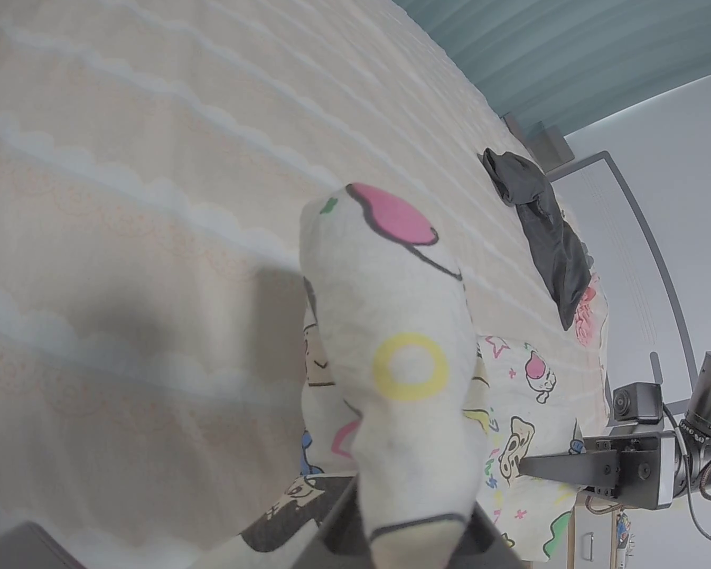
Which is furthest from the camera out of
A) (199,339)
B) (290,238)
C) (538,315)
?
(538,315)

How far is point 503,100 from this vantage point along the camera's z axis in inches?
51.92

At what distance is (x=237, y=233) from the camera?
148 millimetres

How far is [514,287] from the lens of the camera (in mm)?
398

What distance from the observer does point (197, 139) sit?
0.148m

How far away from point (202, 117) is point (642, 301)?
157.0cm

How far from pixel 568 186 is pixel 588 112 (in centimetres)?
60.3

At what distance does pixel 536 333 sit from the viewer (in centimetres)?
41.1

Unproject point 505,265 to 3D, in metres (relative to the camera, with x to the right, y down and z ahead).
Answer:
(0.244, -0.035, 0.405)

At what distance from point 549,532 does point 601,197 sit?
5.627 ft

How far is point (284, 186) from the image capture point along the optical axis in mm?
180

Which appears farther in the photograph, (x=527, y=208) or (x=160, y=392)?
(x=527, y=208)

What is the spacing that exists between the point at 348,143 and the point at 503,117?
1.795m

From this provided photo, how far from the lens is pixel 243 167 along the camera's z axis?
16.4 cm

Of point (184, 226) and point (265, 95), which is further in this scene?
point (265, 95)

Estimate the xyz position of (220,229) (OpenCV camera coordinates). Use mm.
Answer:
(-73, -30, 142)

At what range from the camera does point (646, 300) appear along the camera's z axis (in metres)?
0.812

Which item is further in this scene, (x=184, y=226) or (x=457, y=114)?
(x=457, y=114)

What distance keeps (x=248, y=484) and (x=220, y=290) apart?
0.090 m

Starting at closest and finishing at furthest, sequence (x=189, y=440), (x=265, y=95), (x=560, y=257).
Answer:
(x=189, y=440) < (x=265, y=95) < (x=560, y=257)

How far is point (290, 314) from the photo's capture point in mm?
149

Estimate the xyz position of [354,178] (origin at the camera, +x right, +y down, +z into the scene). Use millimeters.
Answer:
(-2, -91, 229)

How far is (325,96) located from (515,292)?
38.6 centimetres
